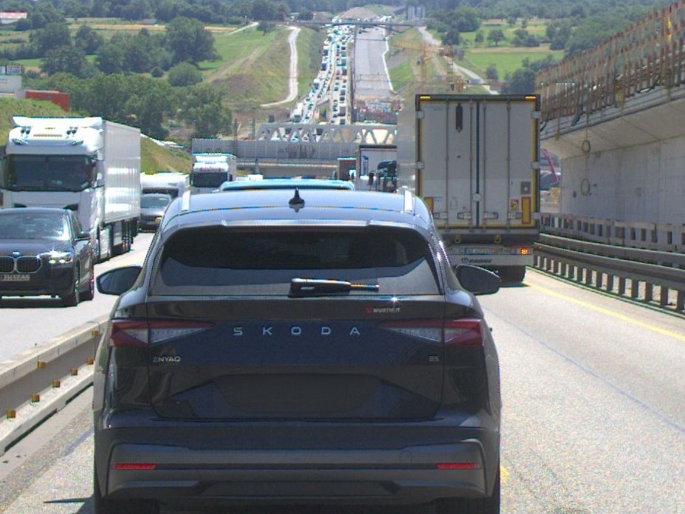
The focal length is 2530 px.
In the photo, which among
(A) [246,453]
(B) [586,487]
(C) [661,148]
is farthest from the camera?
(C) [661,148]

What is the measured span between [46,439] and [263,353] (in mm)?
6645

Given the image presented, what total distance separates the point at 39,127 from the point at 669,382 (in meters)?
48.5

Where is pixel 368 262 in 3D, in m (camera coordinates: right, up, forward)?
(0.11, -0.02, 10.51)

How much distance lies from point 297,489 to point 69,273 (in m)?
30.8

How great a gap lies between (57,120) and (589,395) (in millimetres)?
50843

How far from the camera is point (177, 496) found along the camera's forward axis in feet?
34.0

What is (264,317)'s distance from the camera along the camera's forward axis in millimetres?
10309

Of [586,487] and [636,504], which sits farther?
[586,487]

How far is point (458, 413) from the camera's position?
34.4ft

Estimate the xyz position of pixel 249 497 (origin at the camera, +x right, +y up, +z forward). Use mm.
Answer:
(-387, -985, 10447)

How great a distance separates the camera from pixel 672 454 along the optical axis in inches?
627

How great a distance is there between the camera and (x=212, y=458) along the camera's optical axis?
1031 cm

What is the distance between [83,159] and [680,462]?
185 ft

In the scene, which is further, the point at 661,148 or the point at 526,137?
the point at 661,148

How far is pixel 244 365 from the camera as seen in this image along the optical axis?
1033 cm

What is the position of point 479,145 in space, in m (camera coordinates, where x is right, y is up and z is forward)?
(2.85, 2.30, 52.49)

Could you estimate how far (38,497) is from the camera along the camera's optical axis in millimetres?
13397

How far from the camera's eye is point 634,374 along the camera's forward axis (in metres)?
23.5

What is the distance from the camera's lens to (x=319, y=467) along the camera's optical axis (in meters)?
10.3

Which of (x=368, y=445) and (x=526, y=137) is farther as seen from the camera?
(x=526, y=137)

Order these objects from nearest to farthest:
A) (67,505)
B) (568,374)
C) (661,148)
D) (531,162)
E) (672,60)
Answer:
1. (67,505)
2. (568,374)
3. (531,162)
4. (672,60)
5. (661,148)

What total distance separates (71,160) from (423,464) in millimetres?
60508
